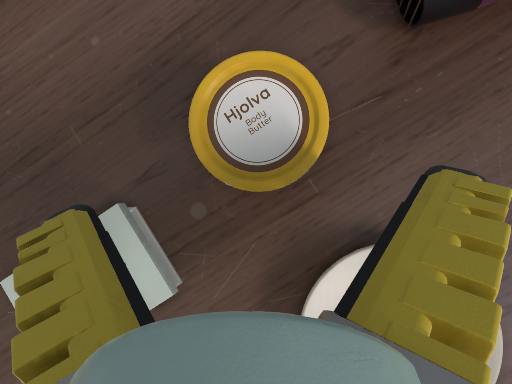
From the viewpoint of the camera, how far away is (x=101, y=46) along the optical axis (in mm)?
218

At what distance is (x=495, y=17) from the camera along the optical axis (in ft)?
0.640

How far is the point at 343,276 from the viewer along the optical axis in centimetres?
18.4

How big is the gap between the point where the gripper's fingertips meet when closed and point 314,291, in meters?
0.083

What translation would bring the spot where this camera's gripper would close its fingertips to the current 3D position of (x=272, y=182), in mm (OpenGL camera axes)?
(8, 15, -35)

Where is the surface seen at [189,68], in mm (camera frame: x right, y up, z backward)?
(-45, 83, -212)

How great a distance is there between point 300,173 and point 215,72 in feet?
0.216

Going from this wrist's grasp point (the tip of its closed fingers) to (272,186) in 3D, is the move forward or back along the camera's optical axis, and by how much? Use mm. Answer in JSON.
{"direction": "forward", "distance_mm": 35}

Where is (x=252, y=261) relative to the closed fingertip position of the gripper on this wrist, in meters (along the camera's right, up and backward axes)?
(-0.002, -0.035, -0.088)

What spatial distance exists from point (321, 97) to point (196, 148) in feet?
0.217

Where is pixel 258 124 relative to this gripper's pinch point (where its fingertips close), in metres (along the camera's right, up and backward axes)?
(0.001, 0.044, -0.038)

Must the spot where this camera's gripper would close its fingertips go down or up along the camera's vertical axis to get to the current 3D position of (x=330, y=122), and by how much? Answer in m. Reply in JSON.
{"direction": "up", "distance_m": 0.055}

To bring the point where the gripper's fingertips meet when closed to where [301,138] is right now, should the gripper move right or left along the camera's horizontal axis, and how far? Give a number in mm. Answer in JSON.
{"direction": "right", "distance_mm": 22}

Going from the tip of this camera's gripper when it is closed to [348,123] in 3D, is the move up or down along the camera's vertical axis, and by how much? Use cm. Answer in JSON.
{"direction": "up", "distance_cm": 5.4}

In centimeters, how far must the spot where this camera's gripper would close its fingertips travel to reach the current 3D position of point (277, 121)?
5.9

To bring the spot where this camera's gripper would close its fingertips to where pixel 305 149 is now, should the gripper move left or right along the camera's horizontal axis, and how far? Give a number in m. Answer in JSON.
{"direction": "right", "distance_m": 0.024}

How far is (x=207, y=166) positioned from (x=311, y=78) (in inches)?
2.62

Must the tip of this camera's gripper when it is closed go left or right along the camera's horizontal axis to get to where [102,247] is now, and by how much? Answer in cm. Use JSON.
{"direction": "left", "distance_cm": 4.5}

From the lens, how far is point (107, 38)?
0.217 metres

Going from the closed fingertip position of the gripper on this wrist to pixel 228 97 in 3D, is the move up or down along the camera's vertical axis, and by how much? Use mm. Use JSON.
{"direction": "up", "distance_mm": 58}
